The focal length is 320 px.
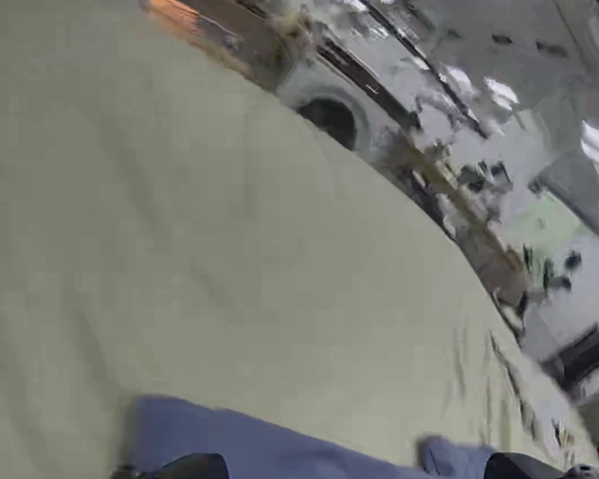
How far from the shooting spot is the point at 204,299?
22.7cm

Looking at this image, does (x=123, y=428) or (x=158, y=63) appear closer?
(x=123, y=428)

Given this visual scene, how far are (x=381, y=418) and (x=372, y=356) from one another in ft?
0.241

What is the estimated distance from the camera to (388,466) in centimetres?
20.3

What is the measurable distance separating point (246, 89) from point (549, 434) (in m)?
1.150

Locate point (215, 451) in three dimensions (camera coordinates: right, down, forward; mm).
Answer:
(-51, 112, 146)

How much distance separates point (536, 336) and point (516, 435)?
518.9 cm

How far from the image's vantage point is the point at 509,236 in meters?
4.843

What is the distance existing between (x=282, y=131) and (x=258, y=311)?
55.1 cm

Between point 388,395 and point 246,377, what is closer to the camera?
point 246,377

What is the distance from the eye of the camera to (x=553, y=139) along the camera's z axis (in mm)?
5439

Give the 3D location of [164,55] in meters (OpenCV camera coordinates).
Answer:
(-0.293, -0.401, 0.591)

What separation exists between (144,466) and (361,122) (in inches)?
62.71

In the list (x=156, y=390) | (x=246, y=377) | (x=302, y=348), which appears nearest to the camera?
(x=156, y=390)

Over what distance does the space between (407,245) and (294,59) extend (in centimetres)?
106.7

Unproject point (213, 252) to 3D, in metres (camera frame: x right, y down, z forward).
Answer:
(-0.074, 0.009, 0.271)

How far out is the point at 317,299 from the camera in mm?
327

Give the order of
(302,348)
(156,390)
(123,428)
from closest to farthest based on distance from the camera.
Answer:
(123,428) → (156,390) → (302,348)

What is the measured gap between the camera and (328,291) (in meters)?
0.351

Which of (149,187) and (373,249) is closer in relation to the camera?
(149,187)

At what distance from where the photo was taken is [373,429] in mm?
236

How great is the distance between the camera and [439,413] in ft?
1.048

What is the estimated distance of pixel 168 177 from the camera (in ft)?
0.996
